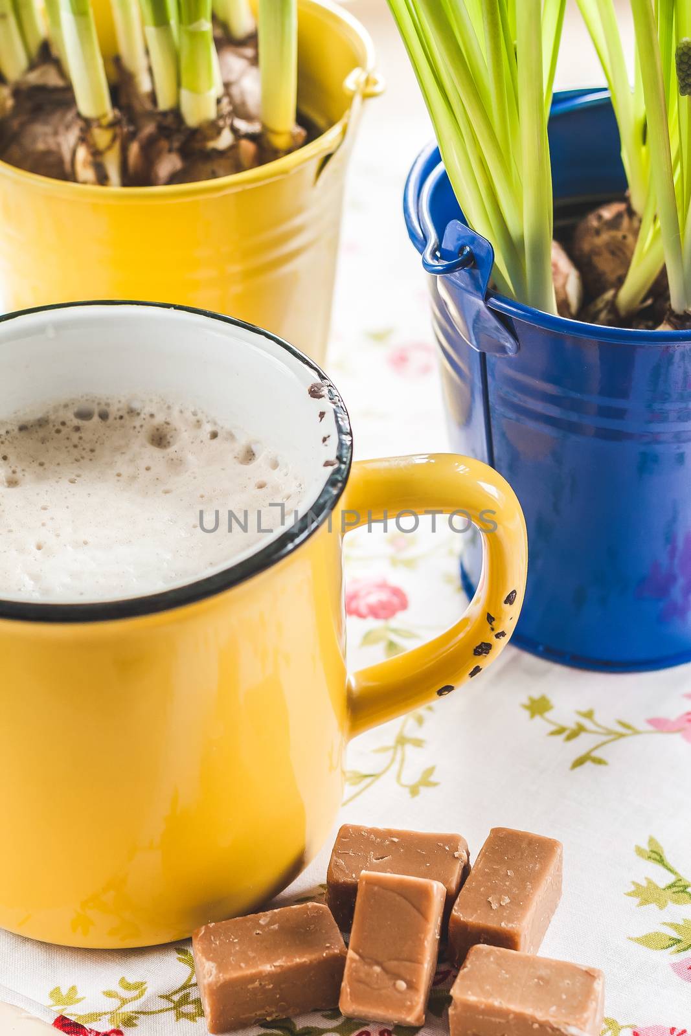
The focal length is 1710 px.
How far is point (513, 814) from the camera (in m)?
0.361
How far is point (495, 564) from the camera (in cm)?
33.1
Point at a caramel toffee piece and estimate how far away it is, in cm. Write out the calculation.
Pixel: (393, 949)
Endpoints: (378, 1020), (405, 877)
Size in pixels = sqrt((405 - 378)^2 + (1020 - 877)^2) = 146 px
Actual size: about 2.7 cm
Distance = focal length * actual size / size in pixels = 1710 * 2.7 / 146 = 31.6 cm
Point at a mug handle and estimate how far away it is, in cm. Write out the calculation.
Pixel: (490, 593)
Endpoints: (424, 702), (455, 454)
Size in pixels = sqrt((455 - 424)^2 + (702 - 454)^2) = 250 px
Actual size: about 4.9 cm
Distance = focal length * actual size / size in pixels = 1710 * 4.9 / 250 = 33.5 cm
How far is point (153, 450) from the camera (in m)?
0.349
